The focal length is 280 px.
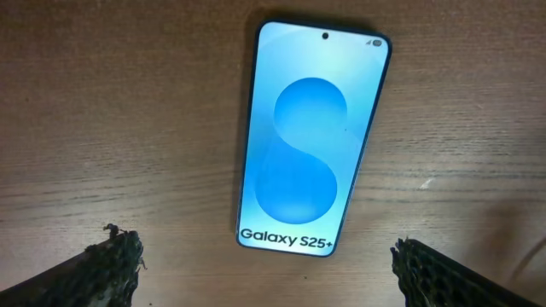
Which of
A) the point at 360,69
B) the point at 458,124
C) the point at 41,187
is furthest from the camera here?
the point at 41,187

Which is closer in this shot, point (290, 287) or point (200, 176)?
point (200, 176)

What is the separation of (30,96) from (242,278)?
201mm

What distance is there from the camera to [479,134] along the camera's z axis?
180 mm

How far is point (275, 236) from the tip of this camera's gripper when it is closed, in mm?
113

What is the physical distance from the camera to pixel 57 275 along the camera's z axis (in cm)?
6.3

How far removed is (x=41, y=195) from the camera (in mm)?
205

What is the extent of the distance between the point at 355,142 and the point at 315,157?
27 millimetres

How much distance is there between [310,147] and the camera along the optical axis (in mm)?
176

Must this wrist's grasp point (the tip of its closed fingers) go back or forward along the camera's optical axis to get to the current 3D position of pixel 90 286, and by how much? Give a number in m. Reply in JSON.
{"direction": "back", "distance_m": 0.023}

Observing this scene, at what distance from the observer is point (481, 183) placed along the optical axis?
0.194 meters

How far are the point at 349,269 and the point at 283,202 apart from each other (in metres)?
0.090

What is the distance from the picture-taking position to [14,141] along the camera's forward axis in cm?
18.8

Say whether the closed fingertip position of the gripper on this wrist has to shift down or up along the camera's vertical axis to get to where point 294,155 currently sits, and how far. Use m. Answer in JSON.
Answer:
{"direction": "up", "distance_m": 0.033}

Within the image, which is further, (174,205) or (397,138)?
(174,205)

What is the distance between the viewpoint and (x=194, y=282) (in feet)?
0.774

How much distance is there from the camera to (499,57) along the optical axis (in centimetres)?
16.1

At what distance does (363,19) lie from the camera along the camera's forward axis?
155mm

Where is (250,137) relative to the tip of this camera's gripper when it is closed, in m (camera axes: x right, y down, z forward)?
(-0.014, -0.044, 0.080)

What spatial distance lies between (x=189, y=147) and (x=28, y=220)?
0.487 ft

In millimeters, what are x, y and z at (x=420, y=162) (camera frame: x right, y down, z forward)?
(100, 6, 188)

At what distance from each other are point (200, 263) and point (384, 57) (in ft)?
0.665

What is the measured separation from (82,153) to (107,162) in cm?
1.8

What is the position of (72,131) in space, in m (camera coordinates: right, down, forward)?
(-0.135, -0.015, 0.185)

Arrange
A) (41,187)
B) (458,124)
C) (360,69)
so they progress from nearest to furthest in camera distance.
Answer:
(360,69) → (458,124) → (41,187)

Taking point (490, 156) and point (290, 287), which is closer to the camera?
point (490, 156)

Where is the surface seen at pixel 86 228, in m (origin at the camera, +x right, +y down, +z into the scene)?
(-0.147, 0.058, 0.216)
